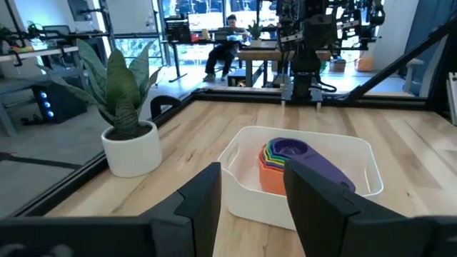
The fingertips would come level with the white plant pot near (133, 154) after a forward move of 0.276 m.
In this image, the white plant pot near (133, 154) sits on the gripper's left.
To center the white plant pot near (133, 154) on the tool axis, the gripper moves 0.184 m left and 0.125 m down.
